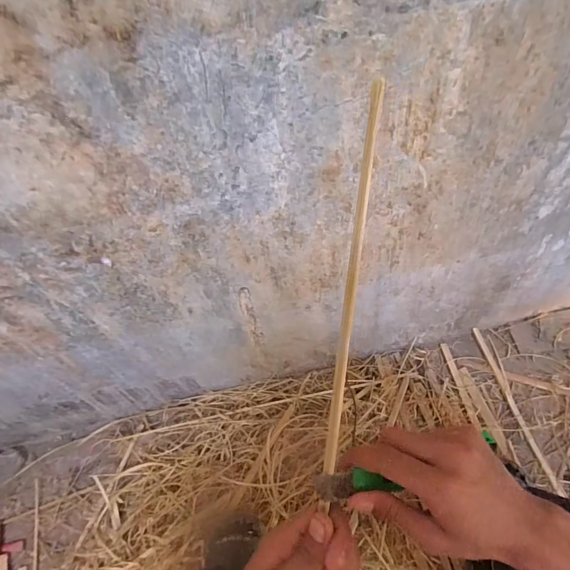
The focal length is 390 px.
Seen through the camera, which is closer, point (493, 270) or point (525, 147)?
point (525, 147)

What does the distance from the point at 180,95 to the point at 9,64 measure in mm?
164

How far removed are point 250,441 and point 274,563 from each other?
2.220 ft

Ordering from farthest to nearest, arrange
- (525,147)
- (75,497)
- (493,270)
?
(75,497) > (493,270) > (525,147)

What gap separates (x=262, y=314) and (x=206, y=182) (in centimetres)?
32.4

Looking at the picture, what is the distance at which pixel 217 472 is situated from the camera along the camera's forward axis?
0.866 metres

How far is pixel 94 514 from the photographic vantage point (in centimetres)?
91.3

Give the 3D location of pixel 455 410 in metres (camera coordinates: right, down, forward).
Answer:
(0.424, 0.316, 0.884)

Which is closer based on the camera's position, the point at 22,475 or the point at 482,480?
the point at 482,480

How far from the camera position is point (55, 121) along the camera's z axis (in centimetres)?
52.5

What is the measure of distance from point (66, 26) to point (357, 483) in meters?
0.516

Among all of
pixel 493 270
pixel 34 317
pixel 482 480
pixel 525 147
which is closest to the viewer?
pixel 482 480

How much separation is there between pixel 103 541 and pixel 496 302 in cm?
106.1

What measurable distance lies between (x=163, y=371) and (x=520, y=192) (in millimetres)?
839

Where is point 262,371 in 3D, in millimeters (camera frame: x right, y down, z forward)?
(-52, 235, 1016)

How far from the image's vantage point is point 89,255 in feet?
2.200

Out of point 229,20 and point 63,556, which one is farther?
point 63,556

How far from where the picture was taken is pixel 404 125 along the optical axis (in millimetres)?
577

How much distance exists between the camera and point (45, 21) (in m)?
0.457

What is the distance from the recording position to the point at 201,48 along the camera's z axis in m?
0.487

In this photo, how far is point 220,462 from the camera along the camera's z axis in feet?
2.898

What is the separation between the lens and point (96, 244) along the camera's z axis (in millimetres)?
656

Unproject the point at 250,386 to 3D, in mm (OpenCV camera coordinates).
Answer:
(-85, 278, 1023)
